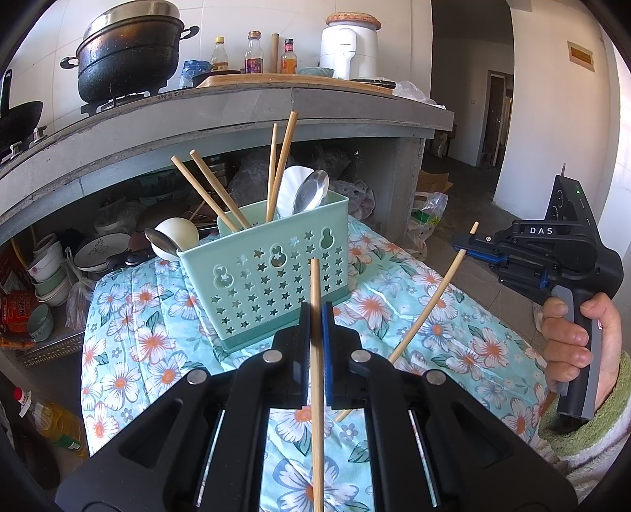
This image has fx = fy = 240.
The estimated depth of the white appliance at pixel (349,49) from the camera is 603 mm.
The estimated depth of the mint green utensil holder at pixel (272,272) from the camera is 245 mm.
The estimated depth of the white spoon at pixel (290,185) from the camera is 271 mm.
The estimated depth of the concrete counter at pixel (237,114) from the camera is 307 mm.
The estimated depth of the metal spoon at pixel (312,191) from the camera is 252 mm.
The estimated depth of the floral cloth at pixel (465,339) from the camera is 269 mm.
